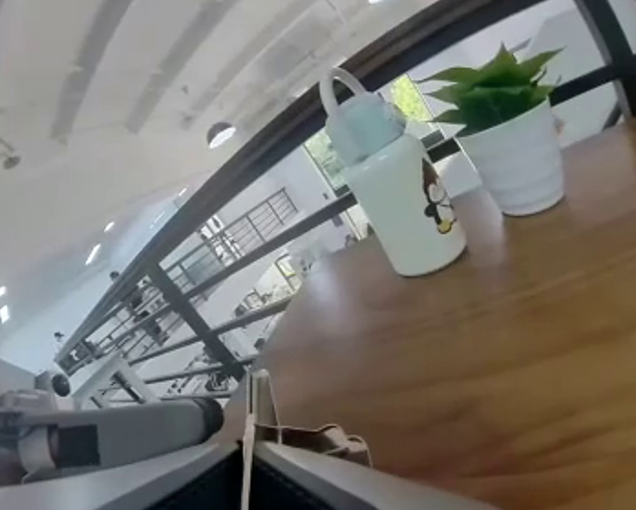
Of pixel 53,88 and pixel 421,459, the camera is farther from pixel 53,88.
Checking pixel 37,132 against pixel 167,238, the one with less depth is pixel 167,238.
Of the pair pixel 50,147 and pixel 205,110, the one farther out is pixel 205,110.
